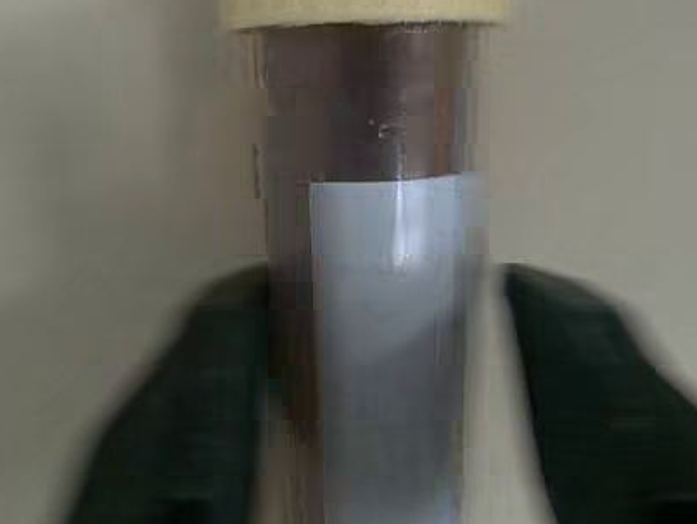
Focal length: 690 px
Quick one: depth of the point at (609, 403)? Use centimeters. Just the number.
7.2

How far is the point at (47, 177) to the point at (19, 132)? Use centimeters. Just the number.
0.7

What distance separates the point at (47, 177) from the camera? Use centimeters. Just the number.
9.3

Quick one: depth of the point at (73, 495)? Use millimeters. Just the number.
66

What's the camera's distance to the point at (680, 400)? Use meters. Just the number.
0.072

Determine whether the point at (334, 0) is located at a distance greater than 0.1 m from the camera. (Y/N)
N

